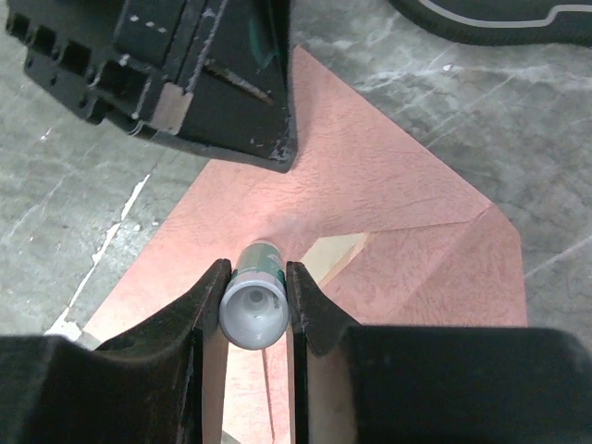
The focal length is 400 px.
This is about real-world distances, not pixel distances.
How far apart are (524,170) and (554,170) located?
0.013m

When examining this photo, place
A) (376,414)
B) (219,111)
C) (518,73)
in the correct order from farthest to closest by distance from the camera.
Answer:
(518,73) → (219,111) → (376,414)

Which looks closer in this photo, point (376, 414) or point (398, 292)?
point (376, 414)

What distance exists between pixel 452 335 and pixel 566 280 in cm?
19.0

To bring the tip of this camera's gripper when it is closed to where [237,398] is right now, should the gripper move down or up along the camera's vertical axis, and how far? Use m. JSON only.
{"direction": "down", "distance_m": 0.068}

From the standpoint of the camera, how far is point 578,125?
0.178m

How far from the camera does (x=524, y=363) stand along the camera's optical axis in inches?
1.29

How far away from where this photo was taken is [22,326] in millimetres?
190

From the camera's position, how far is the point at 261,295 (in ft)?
0.403

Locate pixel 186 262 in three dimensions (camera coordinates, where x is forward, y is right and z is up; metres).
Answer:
(0.184, -0.051, -0.019)

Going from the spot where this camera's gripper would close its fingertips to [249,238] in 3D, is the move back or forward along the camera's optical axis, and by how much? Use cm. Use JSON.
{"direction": "forward", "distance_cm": 3.3}

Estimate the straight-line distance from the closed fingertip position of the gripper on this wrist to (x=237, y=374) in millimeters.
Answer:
72

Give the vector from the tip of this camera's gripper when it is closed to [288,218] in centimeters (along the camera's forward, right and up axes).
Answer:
(3.2, 0.9, 1.9)

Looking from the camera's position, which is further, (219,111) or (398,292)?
(398,292)

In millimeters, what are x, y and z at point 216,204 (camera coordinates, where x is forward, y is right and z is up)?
(180, -36, 8)

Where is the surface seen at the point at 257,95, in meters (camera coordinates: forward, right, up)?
(0.135, -0.013, 0.043)

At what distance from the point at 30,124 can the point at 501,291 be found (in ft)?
0.749

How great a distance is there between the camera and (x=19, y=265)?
0.186 meters

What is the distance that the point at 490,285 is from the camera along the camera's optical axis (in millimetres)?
185

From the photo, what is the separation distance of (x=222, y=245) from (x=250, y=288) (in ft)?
0.210

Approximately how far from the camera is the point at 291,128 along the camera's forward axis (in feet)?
0.533

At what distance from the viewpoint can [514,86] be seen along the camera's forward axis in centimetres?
17.5

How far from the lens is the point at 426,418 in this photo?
1.17 inches

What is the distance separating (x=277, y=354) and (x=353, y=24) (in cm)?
15.2

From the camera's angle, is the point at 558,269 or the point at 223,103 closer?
the point at 223,103

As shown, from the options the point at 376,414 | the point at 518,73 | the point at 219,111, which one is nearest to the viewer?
the point at 376,414

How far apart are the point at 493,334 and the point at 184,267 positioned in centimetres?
16.6
